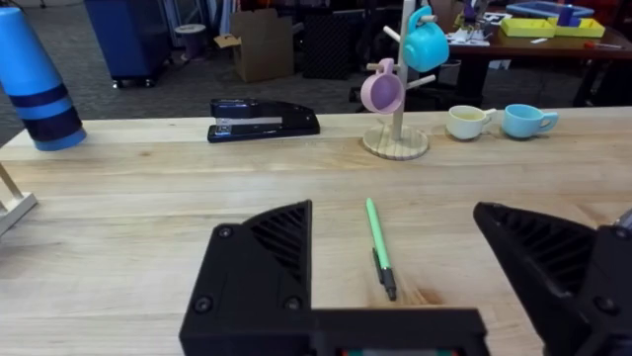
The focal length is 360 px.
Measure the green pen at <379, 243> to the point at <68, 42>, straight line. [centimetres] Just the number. 523
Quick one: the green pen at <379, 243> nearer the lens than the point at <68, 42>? yes
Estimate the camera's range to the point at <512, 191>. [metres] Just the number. 0.47
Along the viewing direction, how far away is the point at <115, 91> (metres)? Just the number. 3.12
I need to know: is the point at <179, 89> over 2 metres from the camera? yes
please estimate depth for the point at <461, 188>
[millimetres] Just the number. 477
